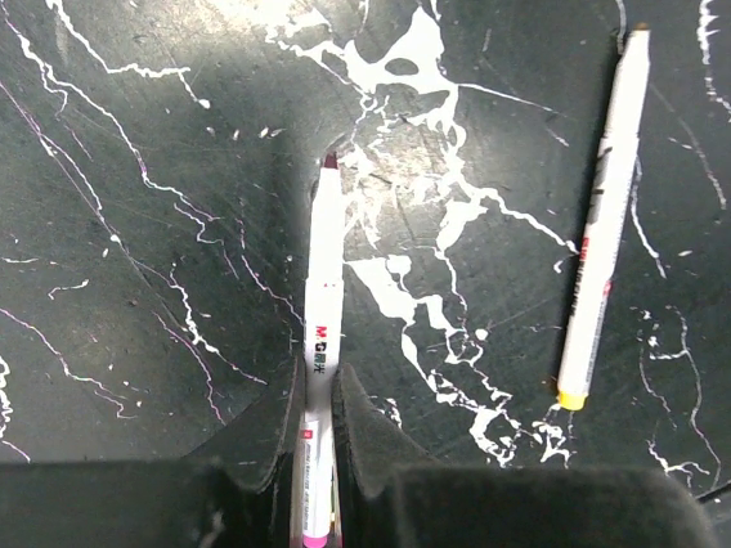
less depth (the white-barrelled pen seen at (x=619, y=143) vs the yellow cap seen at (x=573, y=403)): The white-barrelled pen.
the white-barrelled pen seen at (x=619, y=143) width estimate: 1.1 cm.
